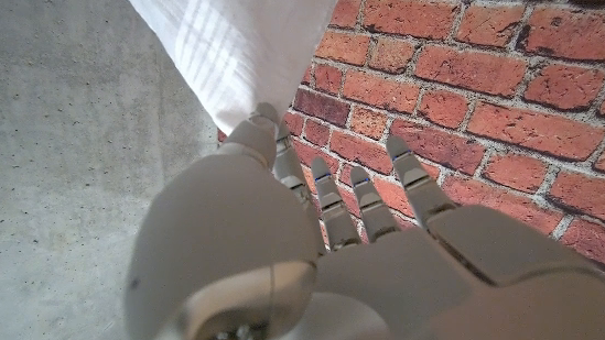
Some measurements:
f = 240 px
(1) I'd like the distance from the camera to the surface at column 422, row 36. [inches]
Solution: Looks like 19.4 inches.
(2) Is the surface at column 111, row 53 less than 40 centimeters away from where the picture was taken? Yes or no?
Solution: no
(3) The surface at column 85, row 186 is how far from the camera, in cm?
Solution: Depth: 76.9 centimeters.
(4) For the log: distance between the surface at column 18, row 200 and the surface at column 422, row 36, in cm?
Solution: Approximately 104.7 centimeters.
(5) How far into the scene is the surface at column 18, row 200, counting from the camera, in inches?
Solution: I'd estimate 26.1 inches.
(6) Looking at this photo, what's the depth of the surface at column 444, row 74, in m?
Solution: The camera is 0.480 meters from the surface at column 444, row 74.
